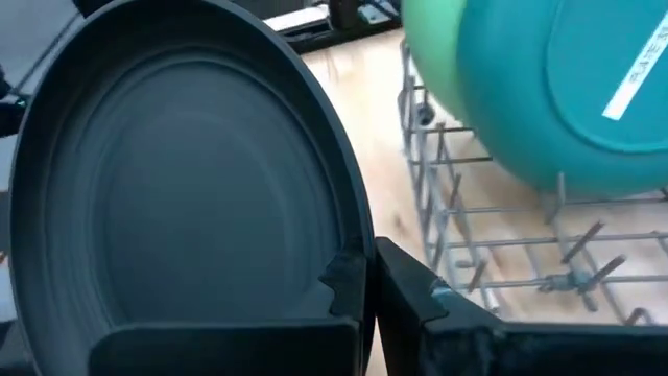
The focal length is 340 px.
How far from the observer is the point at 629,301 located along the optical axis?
256 millimetres

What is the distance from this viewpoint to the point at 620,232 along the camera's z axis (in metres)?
0.290

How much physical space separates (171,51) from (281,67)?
0.056 m

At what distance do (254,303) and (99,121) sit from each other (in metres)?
0.119

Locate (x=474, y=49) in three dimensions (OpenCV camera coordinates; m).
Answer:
(0.101, -0.103, 0.247)

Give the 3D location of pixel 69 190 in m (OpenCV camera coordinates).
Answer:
(-0.142, 0.001, 0.177)

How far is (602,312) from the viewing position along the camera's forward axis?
0.254m

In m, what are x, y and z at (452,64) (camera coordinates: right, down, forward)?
(0.095, -0.103, 0.277)

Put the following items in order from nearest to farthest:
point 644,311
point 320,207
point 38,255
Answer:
point 320,207 → point 38,255 → point 644,311

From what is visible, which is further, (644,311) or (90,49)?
(644,311)

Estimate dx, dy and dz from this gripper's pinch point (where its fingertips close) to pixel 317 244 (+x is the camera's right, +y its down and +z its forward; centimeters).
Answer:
(-1.8, 0.3, 2.0)

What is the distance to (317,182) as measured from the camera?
0.129m

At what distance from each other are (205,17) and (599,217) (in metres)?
0.348

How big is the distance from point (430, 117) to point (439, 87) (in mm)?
105

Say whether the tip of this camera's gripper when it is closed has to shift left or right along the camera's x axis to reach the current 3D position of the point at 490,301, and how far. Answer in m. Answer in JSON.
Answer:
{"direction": "right", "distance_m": 0.114}

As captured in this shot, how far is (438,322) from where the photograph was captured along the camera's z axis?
56 millimetres

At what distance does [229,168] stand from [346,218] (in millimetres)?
59

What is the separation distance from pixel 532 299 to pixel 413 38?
24.4 cm

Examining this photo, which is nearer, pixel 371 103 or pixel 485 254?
pixel 485 254

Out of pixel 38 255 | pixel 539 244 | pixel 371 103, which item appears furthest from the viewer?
pixel 371 103

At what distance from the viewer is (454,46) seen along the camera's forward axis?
10.53 inches

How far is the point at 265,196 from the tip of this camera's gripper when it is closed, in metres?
0.053

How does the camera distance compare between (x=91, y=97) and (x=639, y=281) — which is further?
(x=639, y=281)

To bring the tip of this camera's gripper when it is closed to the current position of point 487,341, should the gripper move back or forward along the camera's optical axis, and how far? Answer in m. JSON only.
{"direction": "back", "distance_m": 0.072}

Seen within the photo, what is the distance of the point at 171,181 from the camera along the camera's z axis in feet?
0.511

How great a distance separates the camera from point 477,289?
281 mm

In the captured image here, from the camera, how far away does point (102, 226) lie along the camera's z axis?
0.567 feet
